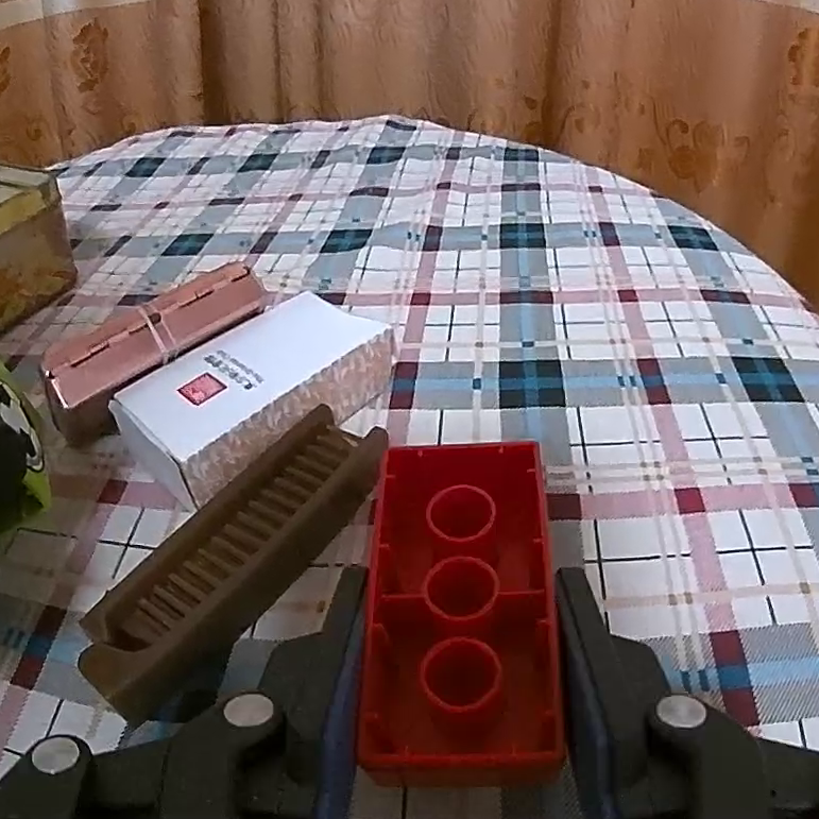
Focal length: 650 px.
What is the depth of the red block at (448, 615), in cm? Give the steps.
True size ≈ 3.1 cm
Opposite edges: (365, 619), (554, 612)
Apparent size = √((554 − 365)² + (619 − 612)²) = 189 px
Distance from the camera = focal length × true size ÷ apparent size = 650 × 3.1 ÷ 189 = 10.7 cm
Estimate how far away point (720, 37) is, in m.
0.535
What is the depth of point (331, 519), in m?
0.158
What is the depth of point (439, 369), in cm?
21.7
